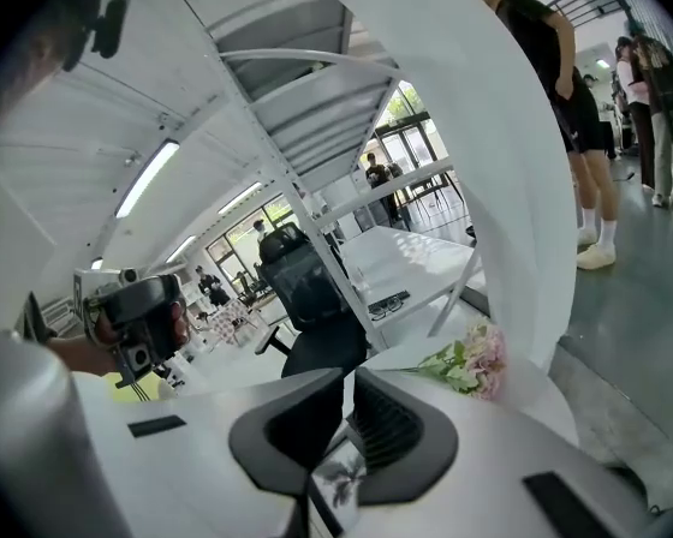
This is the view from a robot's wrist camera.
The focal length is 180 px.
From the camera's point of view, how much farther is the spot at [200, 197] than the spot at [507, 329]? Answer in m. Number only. 2.909
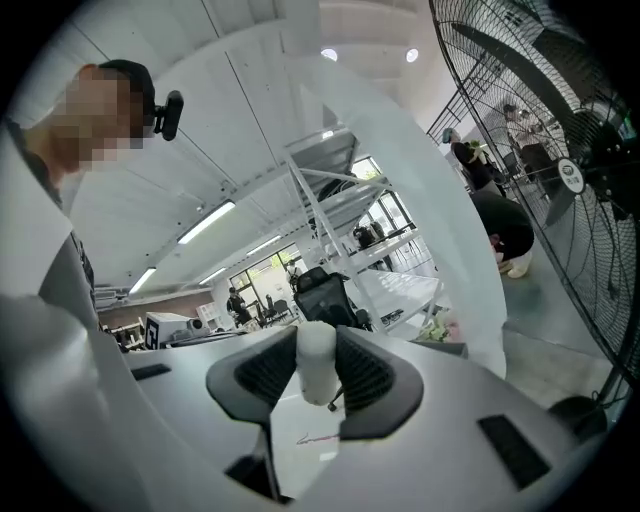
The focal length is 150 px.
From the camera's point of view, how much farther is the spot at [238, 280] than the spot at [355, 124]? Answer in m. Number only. 4.244
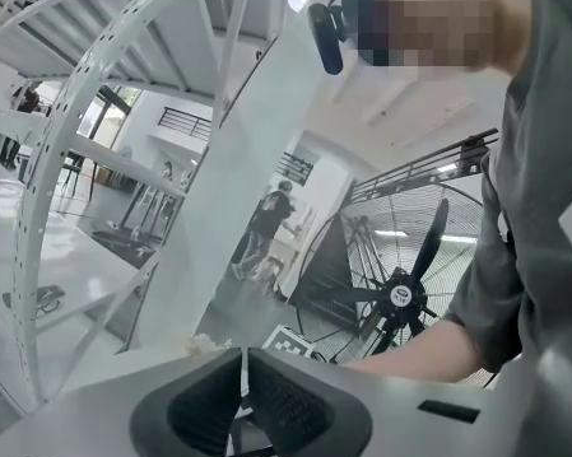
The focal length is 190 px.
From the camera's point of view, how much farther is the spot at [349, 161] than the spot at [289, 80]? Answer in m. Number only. 4.454
